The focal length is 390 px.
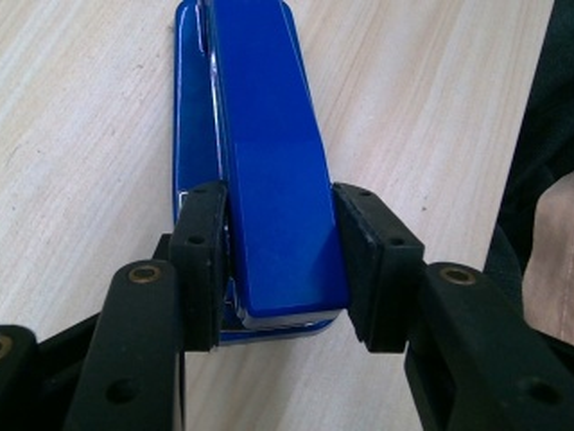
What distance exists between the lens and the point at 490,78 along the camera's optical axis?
185mm

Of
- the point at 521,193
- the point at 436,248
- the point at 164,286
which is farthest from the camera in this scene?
the point at 521,193

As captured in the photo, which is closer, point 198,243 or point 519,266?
point 198,243

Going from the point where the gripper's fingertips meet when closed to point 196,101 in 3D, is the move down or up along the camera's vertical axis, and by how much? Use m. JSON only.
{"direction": "up", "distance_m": 0.045}

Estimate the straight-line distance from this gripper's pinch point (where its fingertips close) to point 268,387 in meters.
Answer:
0.059

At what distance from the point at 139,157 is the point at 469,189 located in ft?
0.436

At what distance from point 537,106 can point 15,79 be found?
24.9cm

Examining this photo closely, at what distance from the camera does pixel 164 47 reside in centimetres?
15.7

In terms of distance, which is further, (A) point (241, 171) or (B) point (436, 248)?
(B) point (436, 248)

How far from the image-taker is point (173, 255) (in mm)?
76

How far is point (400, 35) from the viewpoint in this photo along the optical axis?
18.2 centimetres

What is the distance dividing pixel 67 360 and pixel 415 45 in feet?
0.599

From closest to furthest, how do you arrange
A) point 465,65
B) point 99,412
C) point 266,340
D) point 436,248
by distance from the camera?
point 99,412, point 266,340, point 436,248, point 465,65

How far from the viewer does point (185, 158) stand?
13.5 centimetres

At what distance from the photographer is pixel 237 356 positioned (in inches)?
5.16

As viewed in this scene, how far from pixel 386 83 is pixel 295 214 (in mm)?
105

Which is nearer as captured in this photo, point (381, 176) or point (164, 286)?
point (164, 286)

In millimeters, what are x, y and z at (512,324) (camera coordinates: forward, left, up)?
(65, -36, -17)

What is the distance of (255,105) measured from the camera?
10.7 cm

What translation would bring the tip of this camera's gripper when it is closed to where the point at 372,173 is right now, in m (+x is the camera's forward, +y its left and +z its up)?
(0.048, -0.034, 0.019)

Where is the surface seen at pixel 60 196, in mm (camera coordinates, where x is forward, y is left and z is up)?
(133, 82, 7)

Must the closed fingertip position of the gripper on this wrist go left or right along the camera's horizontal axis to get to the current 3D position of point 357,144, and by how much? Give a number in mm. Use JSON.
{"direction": "right", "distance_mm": 28}

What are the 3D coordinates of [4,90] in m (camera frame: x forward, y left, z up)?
(0.139, 0.108, 0.048)

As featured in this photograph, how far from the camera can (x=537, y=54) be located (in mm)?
195

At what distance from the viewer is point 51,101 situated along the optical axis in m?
0.142

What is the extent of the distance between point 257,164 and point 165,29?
9.9 centimetres

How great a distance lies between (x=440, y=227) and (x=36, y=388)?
14.4 cm
